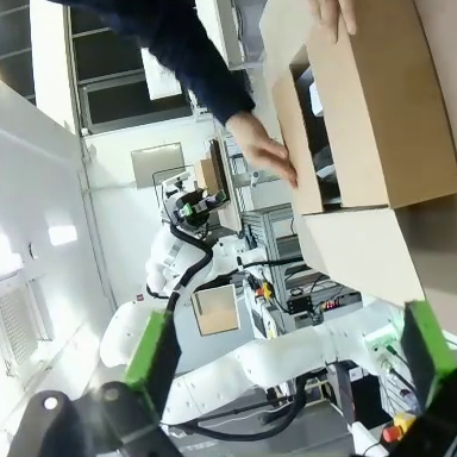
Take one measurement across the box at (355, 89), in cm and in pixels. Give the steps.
Real size ~ 20.5 cm
Edge pixels: (342, 22), (380, 206)
Size in pixels = sqrt((380 - 342)**2 + (206 - 22)**2) = 188 px
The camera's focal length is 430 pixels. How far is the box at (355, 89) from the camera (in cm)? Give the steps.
Depth = focal length * real size / size in pixels = 430 * 20.5 / 188 = 46.9 cm
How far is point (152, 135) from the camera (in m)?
5.357
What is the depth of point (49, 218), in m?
3.479
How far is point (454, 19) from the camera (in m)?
0.408
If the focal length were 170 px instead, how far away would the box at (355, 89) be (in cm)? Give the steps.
Depth = focal length * real size / size in pixels = 170 * 20.5 / 188 = 18.5 cm
